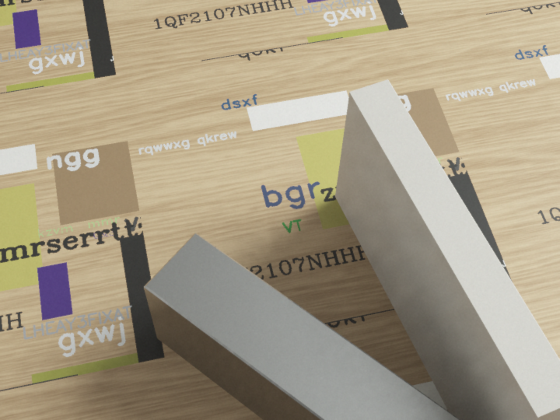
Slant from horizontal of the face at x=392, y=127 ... 0°
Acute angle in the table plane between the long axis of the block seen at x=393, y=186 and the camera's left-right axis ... 67°
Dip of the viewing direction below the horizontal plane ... 59°
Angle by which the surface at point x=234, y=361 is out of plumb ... 0°
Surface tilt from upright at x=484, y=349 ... 0°
